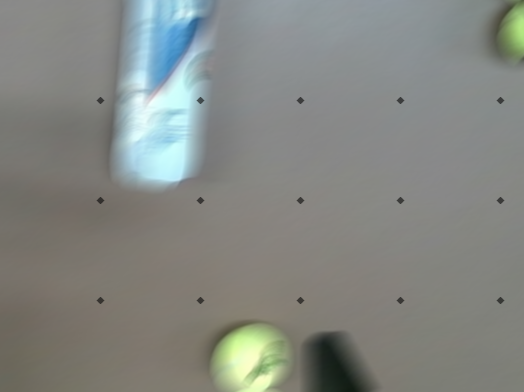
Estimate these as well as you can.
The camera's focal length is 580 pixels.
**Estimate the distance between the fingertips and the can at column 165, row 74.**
389 millimetres

